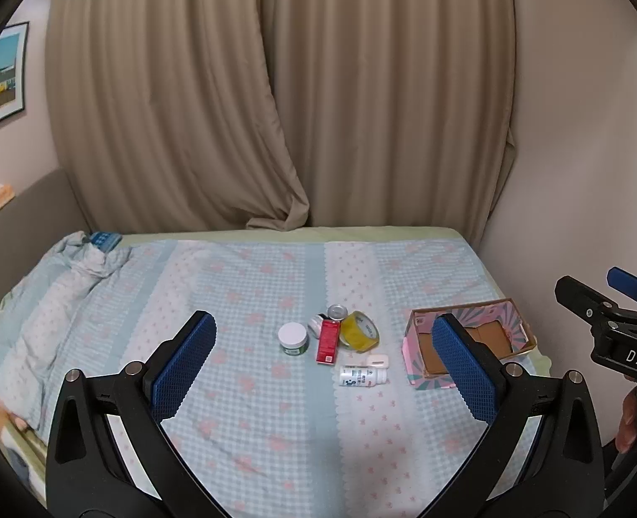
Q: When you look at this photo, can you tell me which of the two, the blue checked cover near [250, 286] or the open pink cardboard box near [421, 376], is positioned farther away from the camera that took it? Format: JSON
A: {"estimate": "blue checked cover"}
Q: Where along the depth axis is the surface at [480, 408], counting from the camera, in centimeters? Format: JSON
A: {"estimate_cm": 6.6}
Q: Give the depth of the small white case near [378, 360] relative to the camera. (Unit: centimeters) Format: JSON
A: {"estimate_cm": 57.3}
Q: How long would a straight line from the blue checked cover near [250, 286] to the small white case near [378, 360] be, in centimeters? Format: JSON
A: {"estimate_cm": 43.7}
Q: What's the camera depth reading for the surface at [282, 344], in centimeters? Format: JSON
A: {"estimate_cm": 58.5}
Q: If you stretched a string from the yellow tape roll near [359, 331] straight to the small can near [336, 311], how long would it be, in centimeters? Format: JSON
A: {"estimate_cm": 10.0}
